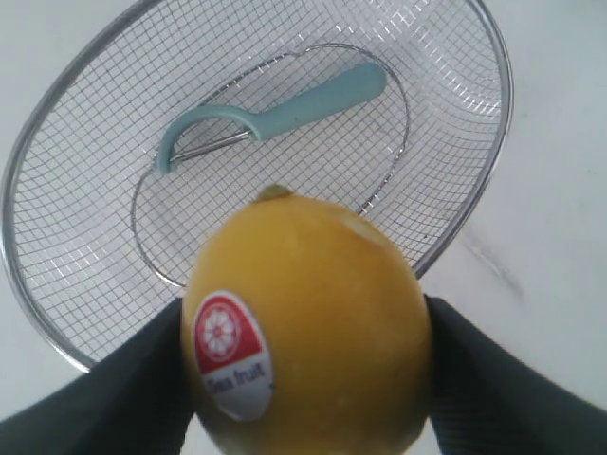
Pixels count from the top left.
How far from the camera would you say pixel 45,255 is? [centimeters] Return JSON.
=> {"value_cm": 26.1}
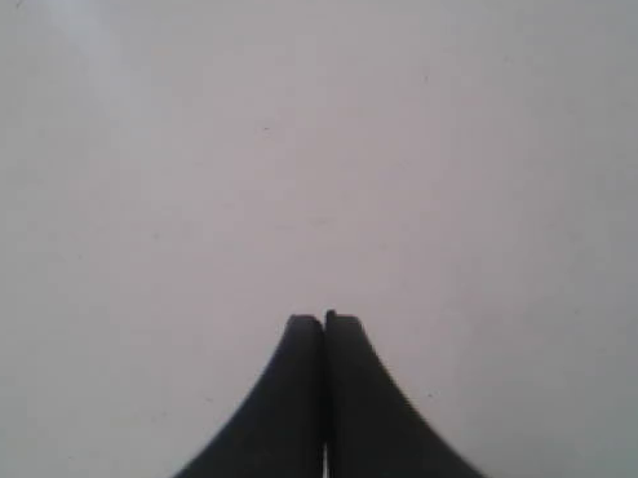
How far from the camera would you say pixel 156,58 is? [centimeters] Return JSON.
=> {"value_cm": 37.2}
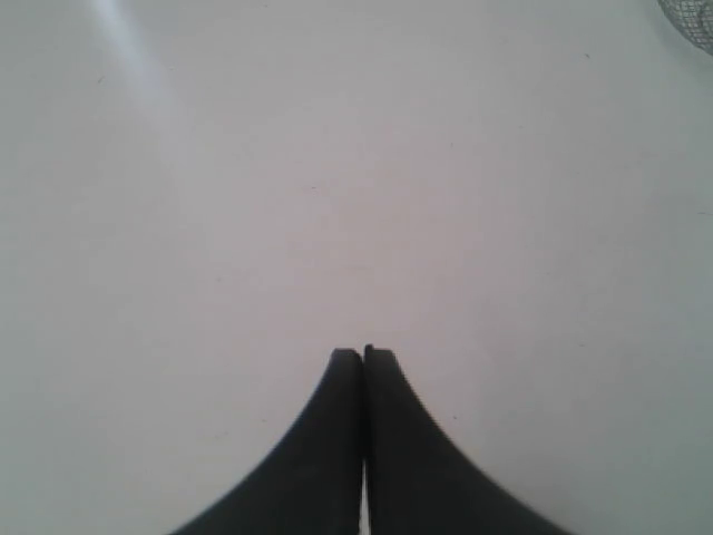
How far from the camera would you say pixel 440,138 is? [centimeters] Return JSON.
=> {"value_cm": 33.7}
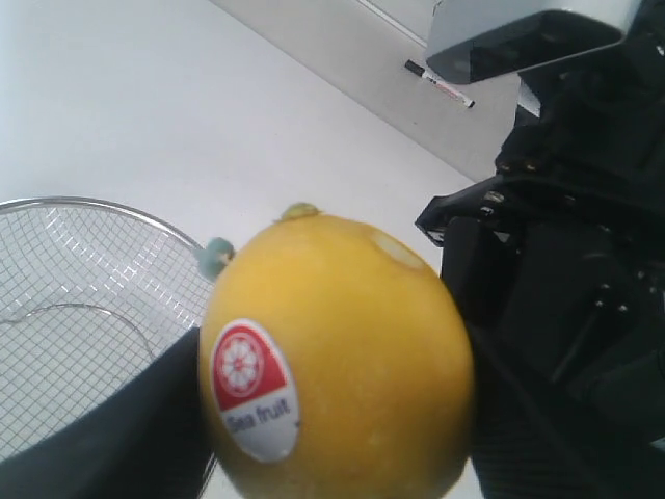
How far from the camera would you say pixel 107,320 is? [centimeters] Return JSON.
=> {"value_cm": 34.8}
